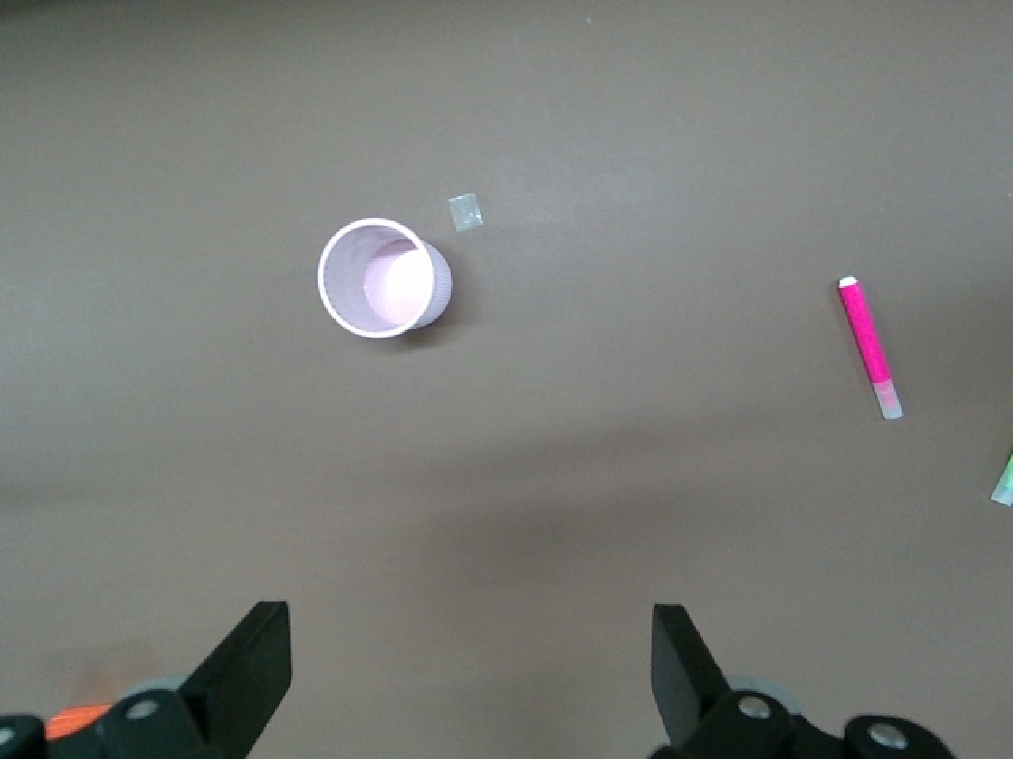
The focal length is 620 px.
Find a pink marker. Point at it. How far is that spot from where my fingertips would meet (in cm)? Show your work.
Where the fingertips would meet: pixel (472, 618), depth ≈ 16.4 cm
Pink marker: pixel (860, 317), depth ≈ 52.5 cm
Ahead = object depth - fingertip depth = 52.5 - 16.4 = 36.1 cm
Right of the fingertips ≈ 31.1 cm
Down from the fingertips ≈ -12.2 cm
Distance = √(ahead² + right² + down²) = √(36.1² + 31.1² + (-12.2)²) = 49.2 cm
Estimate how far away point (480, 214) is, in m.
0.536
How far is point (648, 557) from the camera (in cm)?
57.3
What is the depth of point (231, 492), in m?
0.591
